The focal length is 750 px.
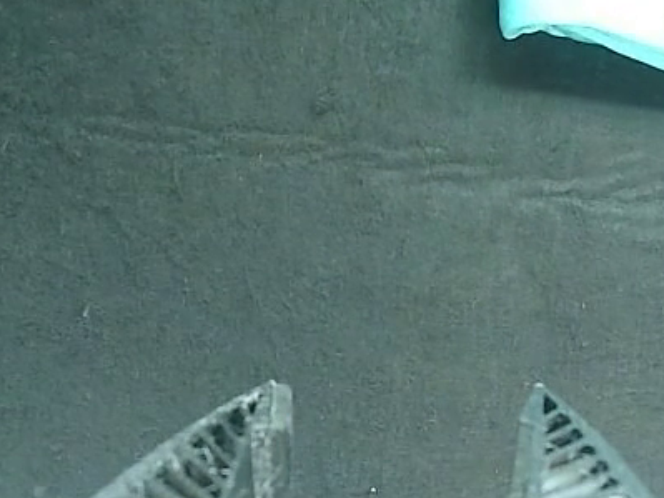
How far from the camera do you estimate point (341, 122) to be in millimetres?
291

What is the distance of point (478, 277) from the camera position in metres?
0.289

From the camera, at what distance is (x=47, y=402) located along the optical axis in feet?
0.928

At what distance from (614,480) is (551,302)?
0.192 m

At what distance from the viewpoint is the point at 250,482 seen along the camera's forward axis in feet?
0.373

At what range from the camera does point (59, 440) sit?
28.2 cm

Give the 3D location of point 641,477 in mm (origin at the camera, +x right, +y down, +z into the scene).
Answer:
(117, 87, 288)

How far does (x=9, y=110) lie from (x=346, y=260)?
5.53 inches

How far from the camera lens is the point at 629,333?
290 millimetres

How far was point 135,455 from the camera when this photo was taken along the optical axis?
0.282 metres

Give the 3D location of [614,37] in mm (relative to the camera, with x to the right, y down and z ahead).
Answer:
(96, -71, 265)

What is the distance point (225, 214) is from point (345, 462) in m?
0.105

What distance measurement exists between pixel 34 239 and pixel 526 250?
0.615ft

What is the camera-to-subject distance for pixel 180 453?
0.356 feet

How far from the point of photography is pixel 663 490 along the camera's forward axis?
11.35 inches

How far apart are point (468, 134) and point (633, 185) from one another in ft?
0.214

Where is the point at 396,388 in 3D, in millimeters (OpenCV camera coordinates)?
(25, 53, 286)

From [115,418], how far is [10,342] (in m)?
0.049
